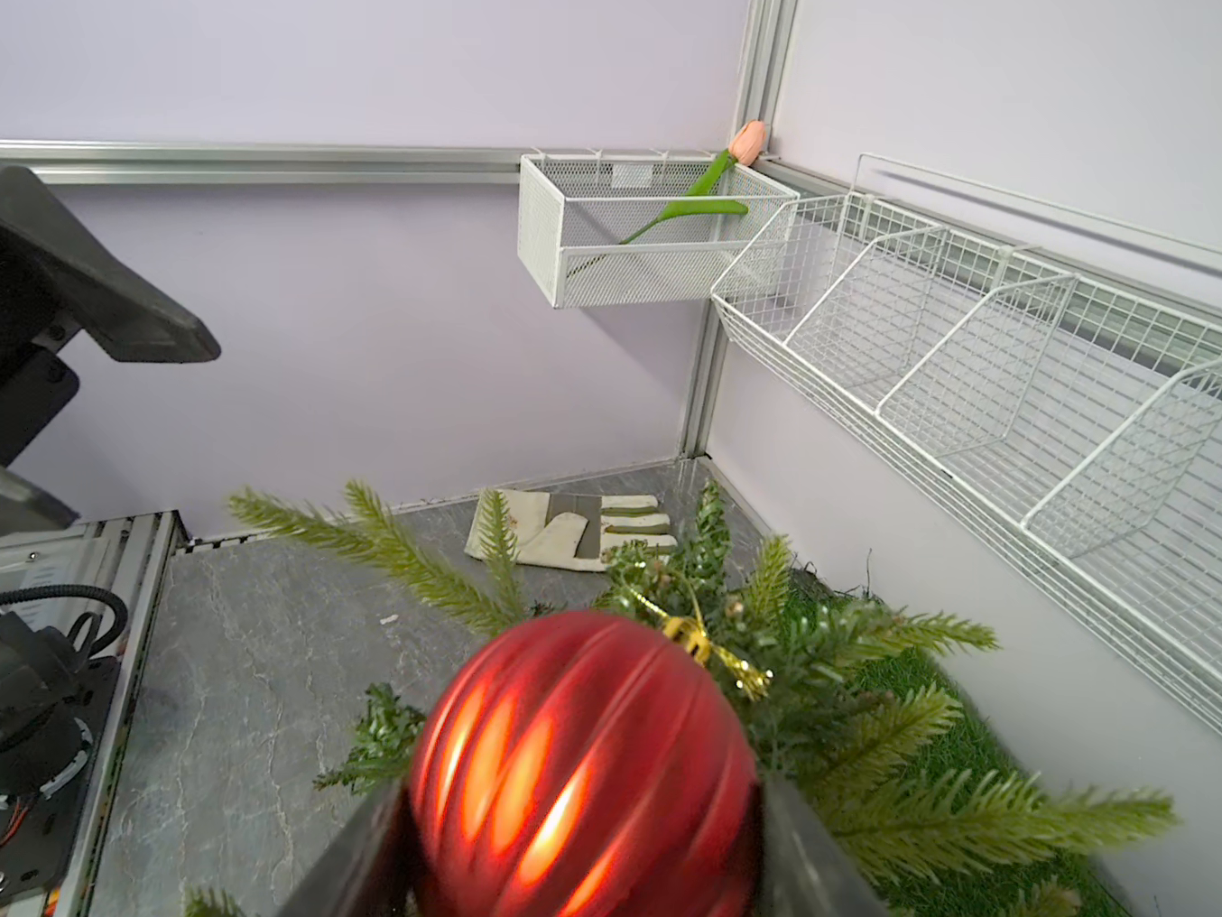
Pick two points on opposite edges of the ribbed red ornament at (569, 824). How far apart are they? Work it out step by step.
Physical span ≈ 4.5 cm
Edges: (418, 829), (753, 818)
Span in the image = √((753 - 418)² + (829 - 818)²) = 335 px
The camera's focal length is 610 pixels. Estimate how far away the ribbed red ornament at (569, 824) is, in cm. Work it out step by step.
Distance = focal length · physical span / span in the image = 610 · 4.5 / 335 = 8.2 cm
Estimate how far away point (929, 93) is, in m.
0.507
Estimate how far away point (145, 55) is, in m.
0.526
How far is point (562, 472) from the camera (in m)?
0.896
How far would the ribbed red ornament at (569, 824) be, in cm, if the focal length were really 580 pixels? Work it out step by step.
Distance = focal length · physical span / span in the image = 580 · 4.5 / 335 = 7.8 cm
